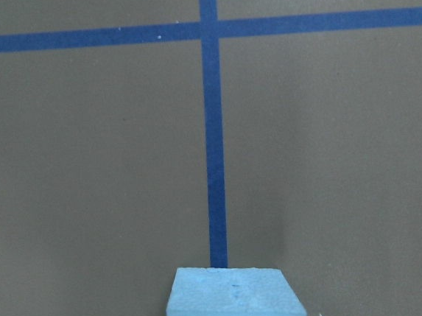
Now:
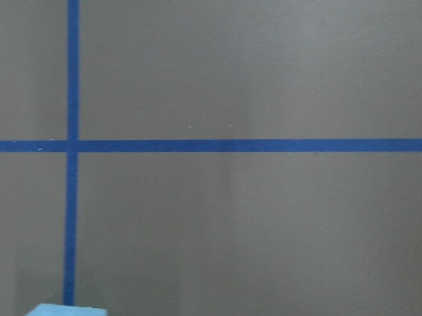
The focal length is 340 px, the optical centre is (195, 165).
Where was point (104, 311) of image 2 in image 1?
[278, 270]
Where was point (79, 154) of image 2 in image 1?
[220, 41]
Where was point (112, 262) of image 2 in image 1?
[280, 197]
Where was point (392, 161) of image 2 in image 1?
out of view
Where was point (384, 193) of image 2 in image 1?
out of view
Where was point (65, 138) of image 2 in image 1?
[198, 18]
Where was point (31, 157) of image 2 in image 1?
[147, 51]
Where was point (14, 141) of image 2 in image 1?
[119, 30]
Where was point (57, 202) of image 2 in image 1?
[190, 115]
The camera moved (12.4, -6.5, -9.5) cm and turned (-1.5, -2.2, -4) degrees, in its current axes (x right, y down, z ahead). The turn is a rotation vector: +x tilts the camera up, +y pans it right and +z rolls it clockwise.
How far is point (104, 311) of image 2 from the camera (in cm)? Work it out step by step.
Match in image 1: (278, 270)
Lens distortion: small
Corrected for the turn = (278, 270) rotated by (1.5, 2.2, 4) degrees = (284, 267)
Parallax in x = 284 - 104 = 180 px
Pixels from centre = 284 - 195 = 89 px
Depth = (focal length · move right - pixels from centre · move ahead) / parallax = (340 · 12.4 - 89 · (-9.5)) / 180 = (4216 - (-845.5)) / 180 = 5061.5 / 180 = 28.1 cm
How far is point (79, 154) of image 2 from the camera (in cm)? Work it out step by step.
Match in image 1: (220, 41)
Lens distortion: small
Corrected for the turn = (220, 41) rotated by (1.5, 2.2, 4) degrees = (243, 33)
Parallax in x = 243 - 79 = 164 px
Pixels from centre = 243 - 195 = 48 px
Depth = (focal length · move right - pixels from centre · move ahead) / parallax = (340 · 12.4 - 48 · (-9.5)) / 164 = (4216 - (-456)) / 164 = 4672 / 164 = 28.5 cm
